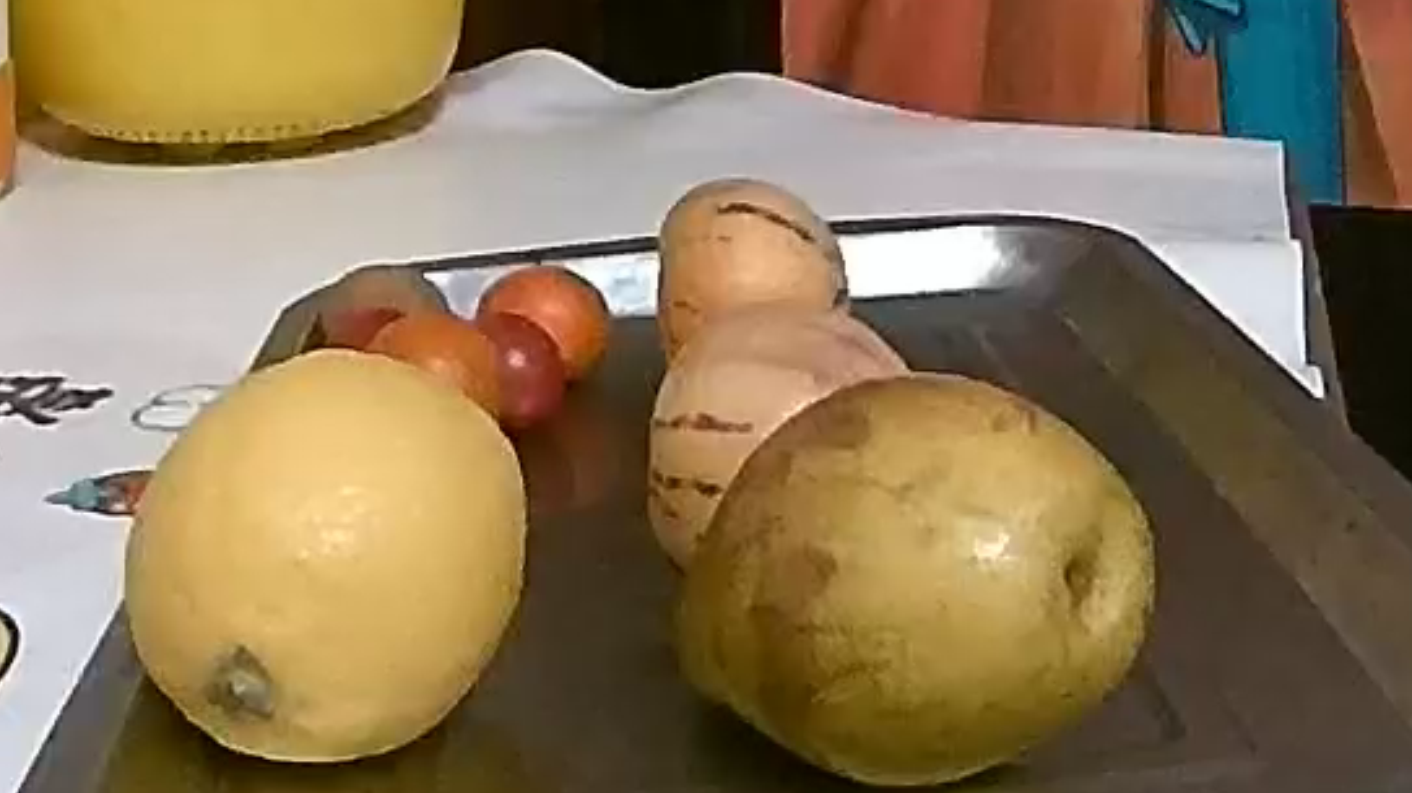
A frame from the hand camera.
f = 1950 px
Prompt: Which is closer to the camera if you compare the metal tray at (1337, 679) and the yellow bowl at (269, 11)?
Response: the metal tray

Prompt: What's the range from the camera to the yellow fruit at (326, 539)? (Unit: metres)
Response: 0.248 m

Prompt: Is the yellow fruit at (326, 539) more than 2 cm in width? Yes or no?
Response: yes

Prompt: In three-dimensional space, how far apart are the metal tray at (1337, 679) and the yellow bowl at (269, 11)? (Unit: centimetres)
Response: 47.2 cm

